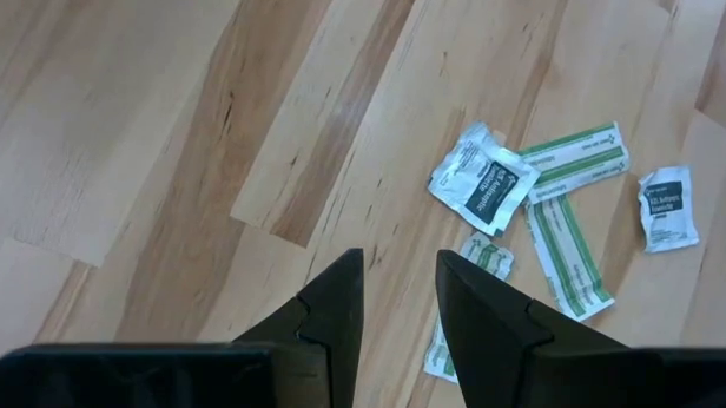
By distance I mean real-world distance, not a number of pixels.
Euclidean the point at 319,97–the point at 598,146 ... 19 cm
the point at 598,146 observed depth ... 25 cm
the point at 103,96 distance to camera ... 19 cm
depth at the point at 100,21 ... 19 cm
distance the point at 15,139 to the point at 100,21 ... 7 cm
depth to the point at 319,97 ... 21 cm
